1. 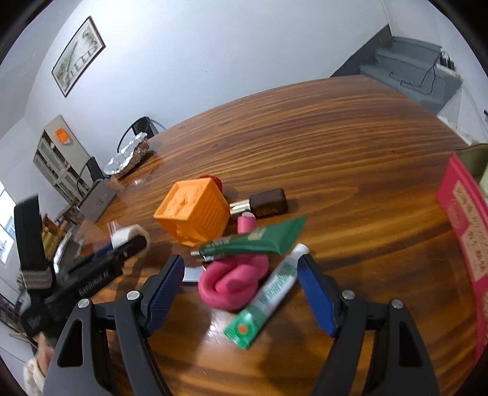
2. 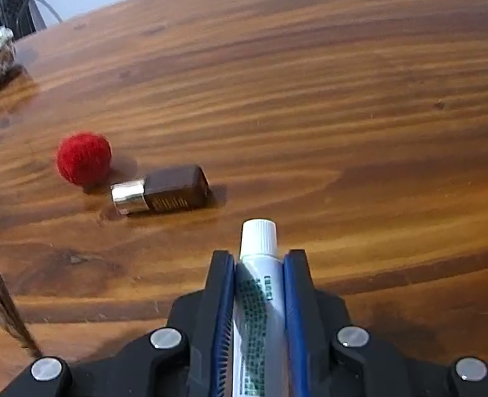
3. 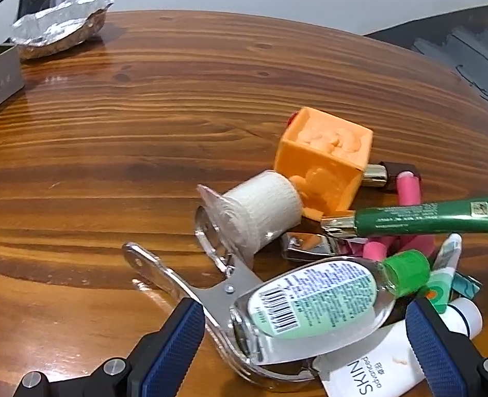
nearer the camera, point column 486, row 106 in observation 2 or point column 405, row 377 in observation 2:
point column 405, row 377 in observation 2
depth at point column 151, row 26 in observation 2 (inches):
19
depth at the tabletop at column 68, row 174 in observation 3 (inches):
9
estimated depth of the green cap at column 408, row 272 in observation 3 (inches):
6
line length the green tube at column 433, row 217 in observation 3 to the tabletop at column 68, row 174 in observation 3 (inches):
10
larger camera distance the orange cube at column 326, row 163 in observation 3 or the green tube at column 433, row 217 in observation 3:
orange cube
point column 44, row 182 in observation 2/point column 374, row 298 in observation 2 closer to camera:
point column 374, row 298 in observation 2
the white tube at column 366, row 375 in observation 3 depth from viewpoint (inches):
5
